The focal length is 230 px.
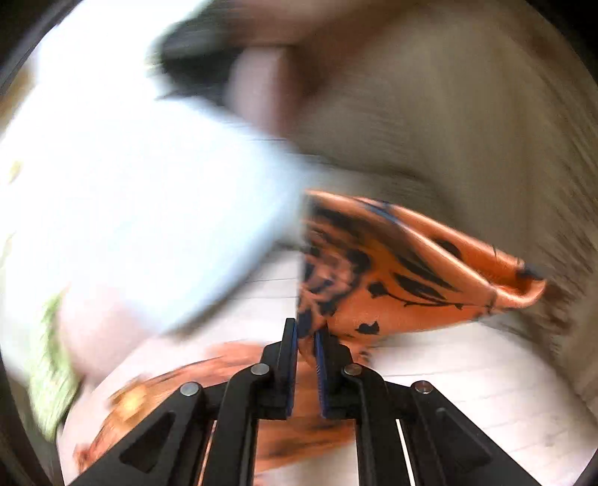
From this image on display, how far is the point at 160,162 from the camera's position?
0.315 m

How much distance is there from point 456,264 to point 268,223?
29.1 centimetres

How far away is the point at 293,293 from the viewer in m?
0.311

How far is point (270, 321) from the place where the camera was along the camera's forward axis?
0.978 feet

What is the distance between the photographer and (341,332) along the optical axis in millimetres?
113

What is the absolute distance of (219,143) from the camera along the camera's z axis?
0.336m

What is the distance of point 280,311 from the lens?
301mm

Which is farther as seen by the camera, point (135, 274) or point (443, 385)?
point (135, 274)

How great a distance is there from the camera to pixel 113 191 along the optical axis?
0.974 ft

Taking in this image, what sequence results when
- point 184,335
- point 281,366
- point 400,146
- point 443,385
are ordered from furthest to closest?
point 184,335
point 400,146
point 443,385
point 281,366

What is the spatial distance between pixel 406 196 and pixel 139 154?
451 mm

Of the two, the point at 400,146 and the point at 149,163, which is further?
the point at 149,163

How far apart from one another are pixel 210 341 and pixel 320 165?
0.327 m

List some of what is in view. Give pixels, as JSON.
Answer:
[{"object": "sleeve", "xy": [404, 273]}]

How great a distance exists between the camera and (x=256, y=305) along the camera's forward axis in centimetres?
32.6

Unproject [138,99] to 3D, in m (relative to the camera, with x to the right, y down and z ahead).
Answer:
(-0.428, -0.422, 0.371)

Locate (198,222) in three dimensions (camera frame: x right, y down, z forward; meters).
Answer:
(-0.154, -0.058, 0.313)

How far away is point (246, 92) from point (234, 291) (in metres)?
0.400
